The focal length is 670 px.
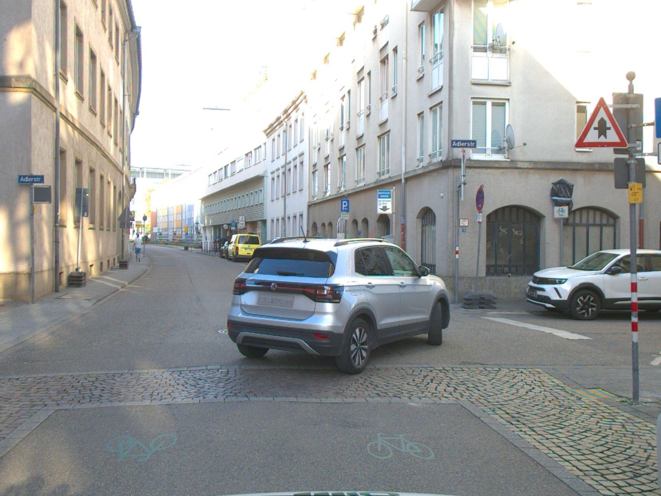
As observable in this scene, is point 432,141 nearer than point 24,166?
No

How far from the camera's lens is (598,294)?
605 inches

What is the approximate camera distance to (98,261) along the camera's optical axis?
26.7 metres

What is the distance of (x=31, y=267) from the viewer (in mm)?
16236

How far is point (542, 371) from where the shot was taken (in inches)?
338

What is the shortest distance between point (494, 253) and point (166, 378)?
16.7 meters

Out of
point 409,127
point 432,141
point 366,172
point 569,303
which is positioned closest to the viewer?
point 569,303

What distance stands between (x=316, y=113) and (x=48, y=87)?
808 inches

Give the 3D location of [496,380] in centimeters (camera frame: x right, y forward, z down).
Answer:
(199, 809, 152)

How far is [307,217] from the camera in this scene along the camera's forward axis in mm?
39799

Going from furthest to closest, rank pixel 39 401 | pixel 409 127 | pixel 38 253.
pixel 409 127
pixel 38 253
pixel 39 401

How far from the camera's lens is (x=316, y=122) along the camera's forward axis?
37.3 metres

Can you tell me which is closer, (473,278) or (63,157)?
(473,278)

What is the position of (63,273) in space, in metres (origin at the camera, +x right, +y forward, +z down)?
(-8.14, 20.07, 0.75)

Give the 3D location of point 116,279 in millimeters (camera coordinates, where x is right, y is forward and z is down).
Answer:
(-8216, 25353, 1154)

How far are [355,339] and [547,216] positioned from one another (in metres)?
12.0

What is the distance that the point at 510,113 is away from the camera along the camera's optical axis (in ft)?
60.1

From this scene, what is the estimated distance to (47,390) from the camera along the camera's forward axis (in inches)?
283

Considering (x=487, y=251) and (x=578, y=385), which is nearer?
(x=578, y=385)

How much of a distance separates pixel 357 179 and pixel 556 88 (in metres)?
11.1

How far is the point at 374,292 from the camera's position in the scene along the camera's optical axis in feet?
27.1

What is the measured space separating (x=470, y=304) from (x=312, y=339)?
10110 mm

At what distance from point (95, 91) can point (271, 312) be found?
20.9 m
